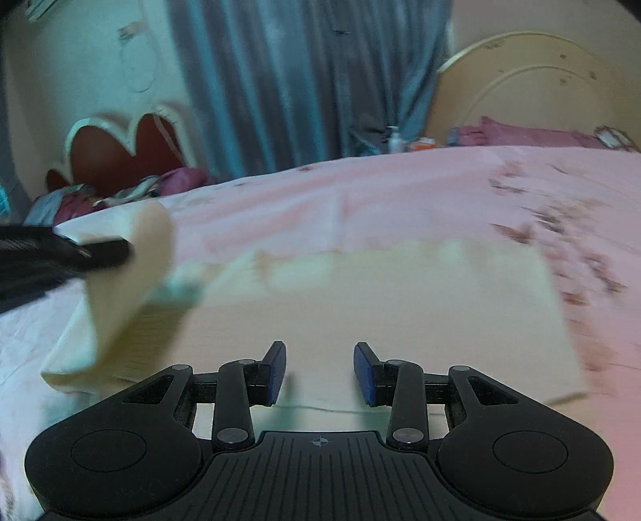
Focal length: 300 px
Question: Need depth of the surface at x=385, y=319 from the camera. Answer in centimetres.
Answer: Roughly 21.4 centimeters from the viewpoint.

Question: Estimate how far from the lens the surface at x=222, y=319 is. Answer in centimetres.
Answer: It's about 24.5 centimeters away.

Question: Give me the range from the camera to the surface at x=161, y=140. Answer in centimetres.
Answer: Somewhere near 140.9 centimeters.

